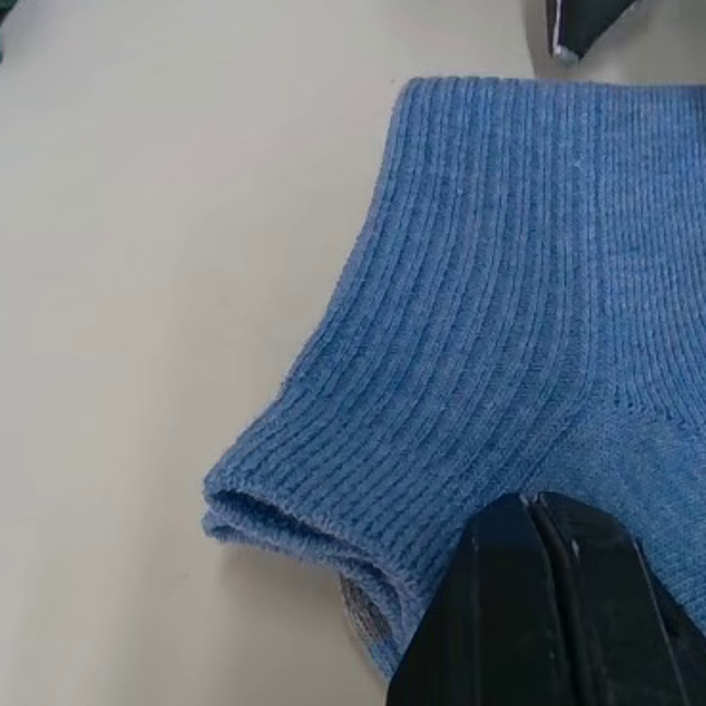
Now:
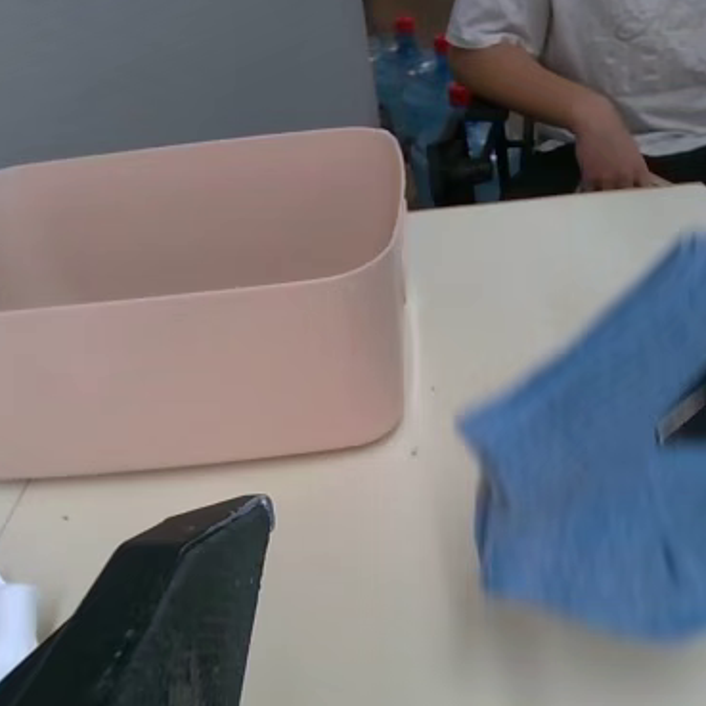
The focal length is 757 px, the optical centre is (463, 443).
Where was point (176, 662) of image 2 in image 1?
on the gripper
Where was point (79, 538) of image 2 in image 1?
out of view
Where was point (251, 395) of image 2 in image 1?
out of view
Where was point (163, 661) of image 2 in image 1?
on the gripper
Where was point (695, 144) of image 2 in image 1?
out of view
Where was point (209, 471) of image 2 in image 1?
out of view
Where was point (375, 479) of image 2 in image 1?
out of view
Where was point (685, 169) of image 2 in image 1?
out of view
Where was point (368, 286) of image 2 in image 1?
out of view
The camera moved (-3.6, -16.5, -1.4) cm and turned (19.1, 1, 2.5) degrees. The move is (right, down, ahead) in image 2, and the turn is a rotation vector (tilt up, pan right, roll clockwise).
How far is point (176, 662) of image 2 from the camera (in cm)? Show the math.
In image 1: it moves with the camera, so can't triangulate
Depth by eye ≈ 6.8 cm
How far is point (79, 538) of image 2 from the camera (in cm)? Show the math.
In image 1: out of view, so can't triangulate
Depth by eye ≈ 33.5 cm
